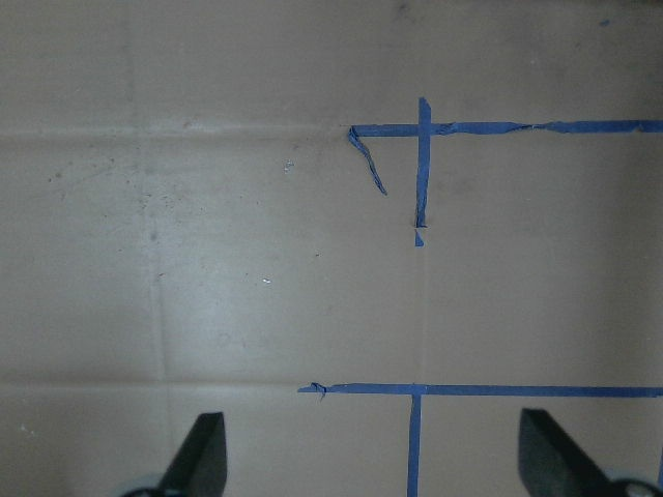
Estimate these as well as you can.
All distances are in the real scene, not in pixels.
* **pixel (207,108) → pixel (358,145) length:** 136 mm
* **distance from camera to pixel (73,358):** 474 mm
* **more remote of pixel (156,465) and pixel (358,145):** pixel (156,465)
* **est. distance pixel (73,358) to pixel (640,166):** 553 mm
